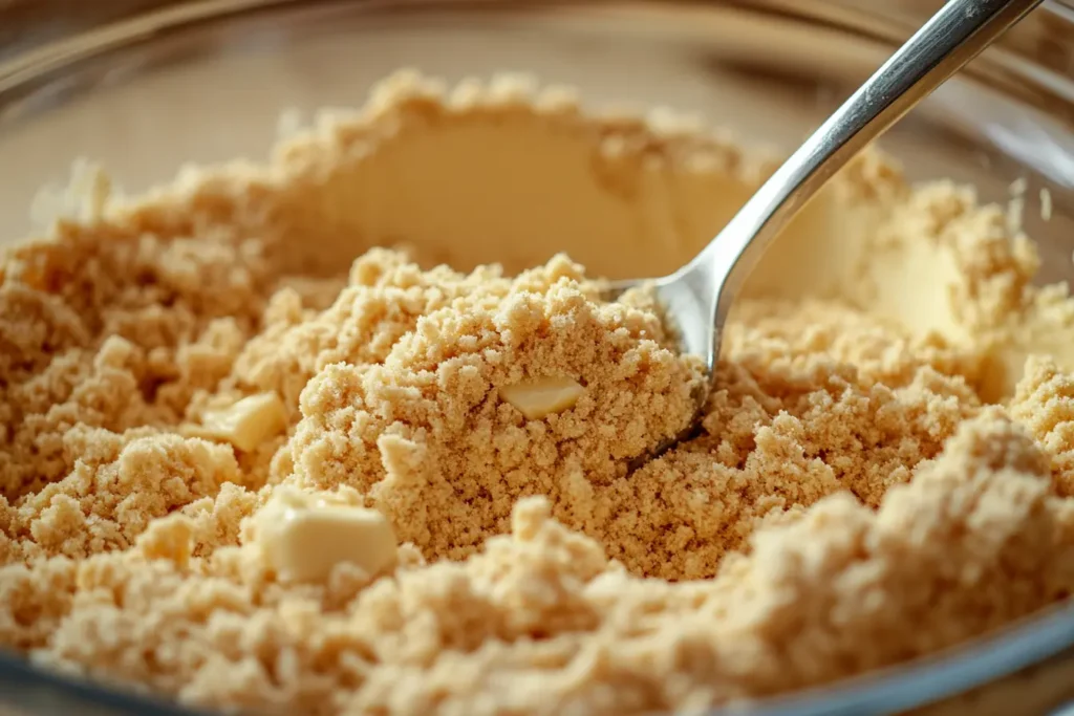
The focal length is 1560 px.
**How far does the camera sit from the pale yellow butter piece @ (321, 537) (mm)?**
Its depth is about 177 millimetres.

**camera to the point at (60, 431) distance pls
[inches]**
It's about 8.5 inches away.

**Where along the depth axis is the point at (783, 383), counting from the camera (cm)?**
Roughly 21.8 centimetres.

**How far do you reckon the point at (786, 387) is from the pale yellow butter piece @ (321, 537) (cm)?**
Approximately 7.4 centimetres.

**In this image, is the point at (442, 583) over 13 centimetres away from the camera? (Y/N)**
Y

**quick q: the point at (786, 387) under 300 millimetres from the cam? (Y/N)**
Y

